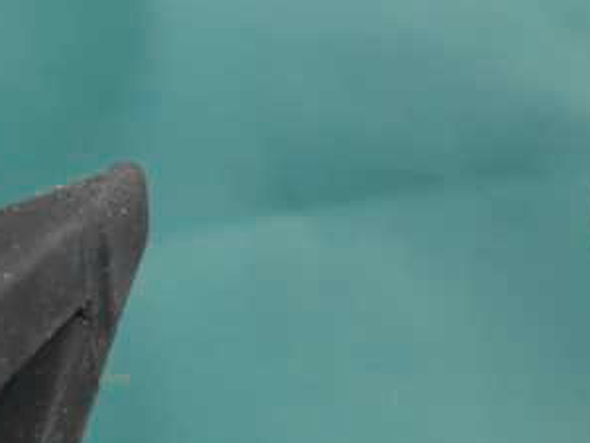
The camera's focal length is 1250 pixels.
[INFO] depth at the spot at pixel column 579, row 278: 273 millimetres
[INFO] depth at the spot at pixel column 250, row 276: 280 millimetres
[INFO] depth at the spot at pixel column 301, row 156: 285 millimetres
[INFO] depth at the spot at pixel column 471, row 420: 268 millimetres
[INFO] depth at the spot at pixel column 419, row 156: 283 millimetres
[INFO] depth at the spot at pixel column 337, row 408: 272 millimetres
